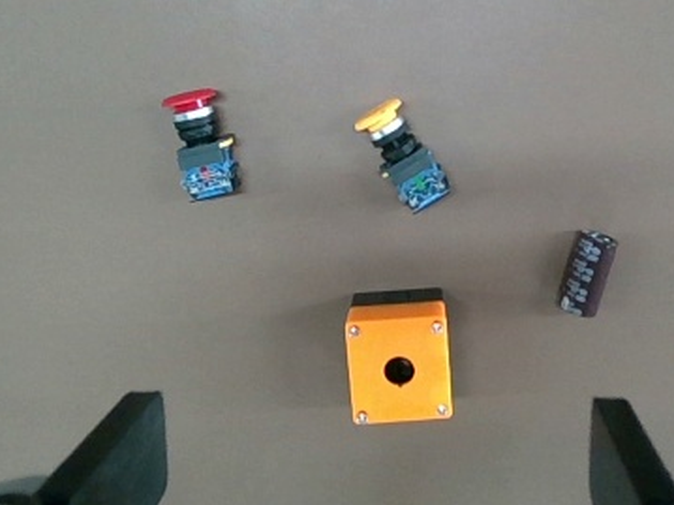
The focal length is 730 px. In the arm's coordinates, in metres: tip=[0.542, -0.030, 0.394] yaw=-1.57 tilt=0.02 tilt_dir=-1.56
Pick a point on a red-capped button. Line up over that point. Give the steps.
Red-capped button: pixel (184, 102)
Where the gripper would land: (405, 174)
Error right in the picture ≈ -0.156 m
Error up in the picture ≈ 0.055 m
Picture right, in the arm's axes = (cos(yaw), sin(yaw)) = (cos(-1.57), sin(-1.57)) = (0.001, -1.000)
Picture up, in the arm's axes = (-sin(yaw), cos(yaw)) = (1.000, 0.001)
Move = error right · picture right + error up · picture up = -0.156 · (0.001, -1.000) + 0.055 · (1.000, 0.001) = (0.055, 0.156) m
Target = tip + move = (0.542, -0.030) + (0.055, 0.156) = (0.597, 0.126) m
Distance to move = √(0.055² + 0.156²) = 0.165 m
Lined up before the move (within 0.02 m)? 0.165 ≥ 0.02, so no
